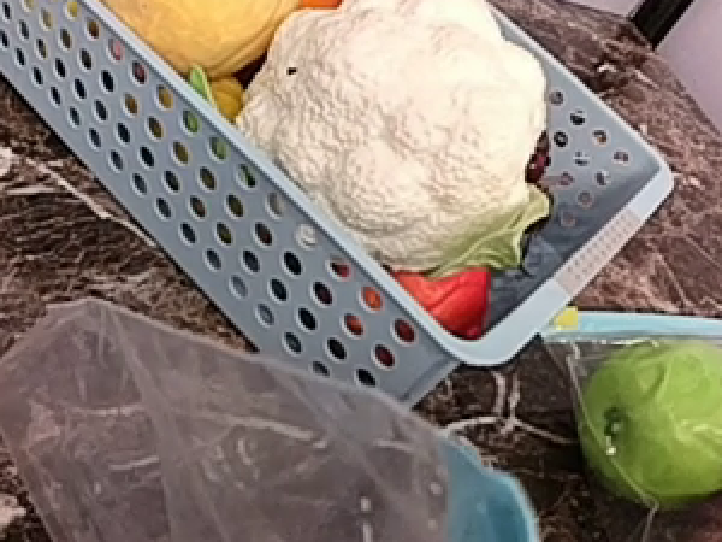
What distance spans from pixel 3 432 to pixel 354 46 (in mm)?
170

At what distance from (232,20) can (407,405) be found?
14.8cm

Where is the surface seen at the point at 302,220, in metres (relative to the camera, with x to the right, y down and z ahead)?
(-0.019, -0.017, 0.270)

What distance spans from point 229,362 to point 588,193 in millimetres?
215

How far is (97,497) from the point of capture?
0.25 m

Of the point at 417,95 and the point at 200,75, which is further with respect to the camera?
the point at 200,75

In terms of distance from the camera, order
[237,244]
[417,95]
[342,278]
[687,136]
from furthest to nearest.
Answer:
[687,136] → [237,244] → [342,278] → [417,95]

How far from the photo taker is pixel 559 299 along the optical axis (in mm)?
284

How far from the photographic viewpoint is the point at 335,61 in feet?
0.83

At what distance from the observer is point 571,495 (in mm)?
343

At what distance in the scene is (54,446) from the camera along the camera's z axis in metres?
0.25

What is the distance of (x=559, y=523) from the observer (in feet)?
1.08

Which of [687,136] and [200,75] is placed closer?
[200,75]

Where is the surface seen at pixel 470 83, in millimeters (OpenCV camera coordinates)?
(34, -59, 252)

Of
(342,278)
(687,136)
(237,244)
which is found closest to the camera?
(342,278)

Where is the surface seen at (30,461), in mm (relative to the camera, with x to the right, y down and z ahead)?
(-109, 61, 251)

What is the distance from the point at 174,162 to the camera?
0.30 m

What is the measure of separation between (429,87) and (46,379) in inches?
6.31

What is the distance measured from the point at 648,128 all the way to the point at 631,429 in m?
0.36

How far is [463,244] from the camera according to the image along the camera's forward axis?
26.6 centimetres

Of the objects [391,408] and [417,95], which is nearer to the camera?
[417,95]

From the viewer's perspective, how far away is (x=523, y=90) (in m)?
0.26

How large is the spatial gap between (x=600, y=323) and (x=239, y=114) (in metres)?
0.18
